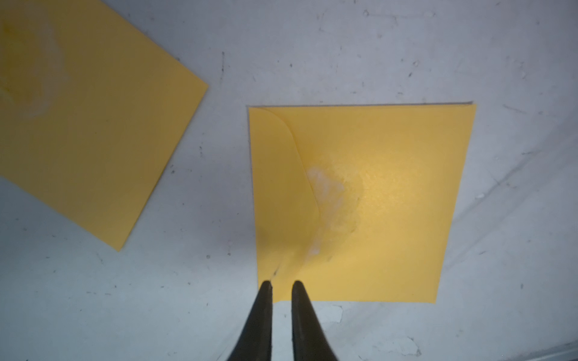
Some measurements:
By how much should the gripper move forward to bring its tips level with the yellow envelope at (358, 171) (inches)? -> approximately 1.4 inches
How much should the hand move up or down, in its own frame, to line up with the yellow envelope at (358, 171) (inches)? -> up 1.7 inches
Tell me the sideways offset of the yellow envelope at (358, 171) relative to the end effector. Give it in inches. -> right 1.5 inches
